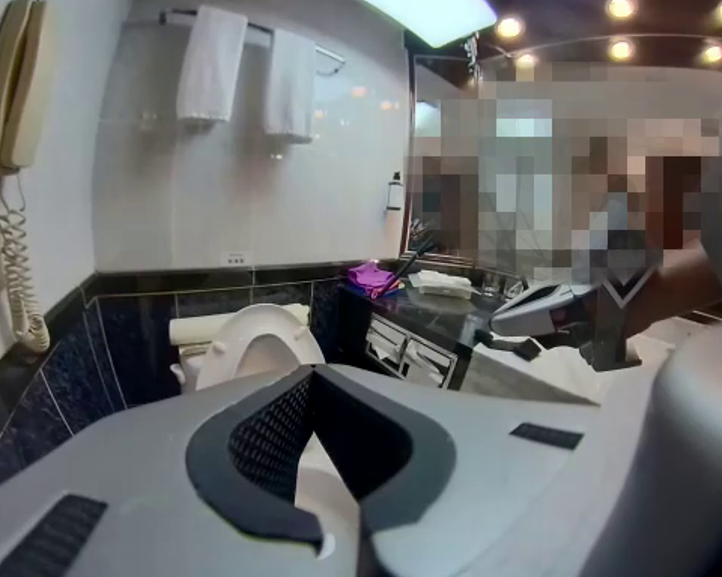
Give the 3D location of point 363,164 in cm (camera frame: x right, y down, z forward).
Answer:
(2.4, -48.3, 81.6)

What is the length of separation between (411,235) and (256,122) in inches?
33.33

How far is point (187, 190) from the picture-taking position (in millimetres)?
450

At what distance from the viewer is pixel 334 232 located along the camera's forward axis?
82.0cm

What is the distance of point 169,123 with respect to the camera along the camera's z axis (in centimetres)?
35.3

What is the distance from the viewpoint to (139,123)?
0.30 metres

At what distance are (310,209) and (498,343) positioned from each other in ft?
2.23

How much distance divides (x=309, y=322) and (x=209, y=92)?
0.81m

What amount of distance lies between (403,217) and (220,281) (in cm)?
84.8

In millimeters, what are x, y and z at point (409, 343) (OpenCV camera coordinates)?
(148, 166, 701)

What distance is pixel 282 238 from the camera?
2.256 ft

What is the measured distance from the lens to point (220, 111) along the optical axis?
365 mm

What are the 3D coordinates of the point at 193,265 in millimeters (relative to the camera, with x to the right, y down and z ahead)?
(-466, -53, 526)

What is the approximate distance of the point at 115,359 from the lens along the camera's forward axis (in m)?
0.43

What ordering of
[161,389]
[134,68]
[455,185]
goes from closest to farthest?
[134,68]
[161,389]
[455,185]

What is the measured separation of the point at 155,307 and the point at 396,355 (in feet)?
2.44

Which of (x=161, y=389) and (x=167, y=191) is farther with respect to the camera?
(x=161, y=389)

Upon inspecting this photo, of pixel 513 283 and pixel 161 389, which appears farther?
pixel 513 283

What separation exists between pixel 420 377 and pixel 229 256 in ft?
2.21

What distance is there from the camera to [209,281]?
572 millimetres

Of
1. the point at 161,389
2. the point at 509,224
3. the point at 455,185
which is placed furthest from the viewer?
the point at 455,185

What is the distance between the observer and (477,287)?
3.502ft

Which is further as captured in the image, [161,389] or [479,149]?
[479,149]
